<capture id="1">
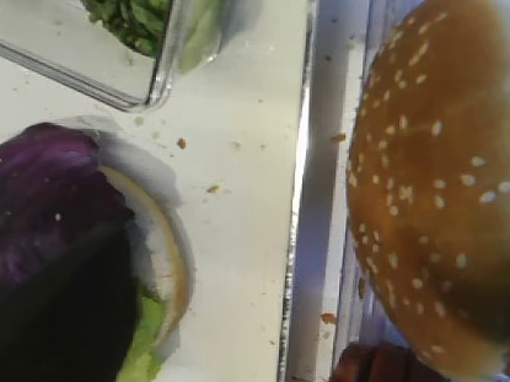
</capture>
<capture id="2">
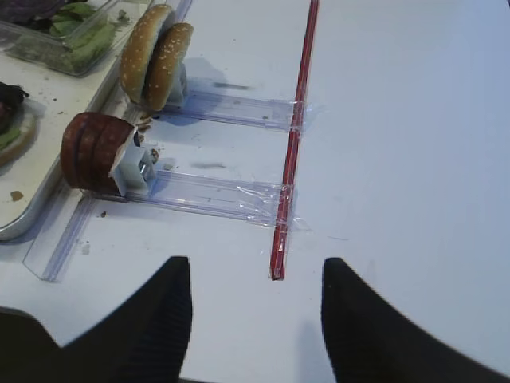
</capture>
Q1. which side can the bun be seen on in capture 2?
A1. left

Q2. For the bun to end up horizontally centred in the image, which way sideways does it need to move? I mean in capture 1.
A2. left

